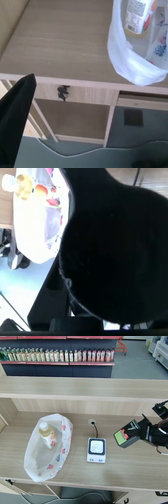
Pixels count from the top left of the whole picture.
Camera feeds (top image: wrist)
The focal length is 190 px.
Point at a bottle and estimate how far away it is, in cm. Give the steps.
Position in the image: (141, 7)
Edges: (127, 5), (152, 10)
Size in the image = √((152 − 127)² + (10 − 5)²) = 25 px
Real size ≈ 6.5 cm
Depth = focal length × real size ÷ size in the image = 190 × 6.5 ÷ 25 = 49.4 cm
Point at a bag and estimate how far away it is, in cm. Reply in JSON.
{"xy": [147, 38], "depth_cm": 54.4}
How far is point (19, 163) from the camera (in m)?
1.060
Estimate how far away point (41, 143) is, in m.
1.113
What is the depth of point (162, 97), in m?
0.563
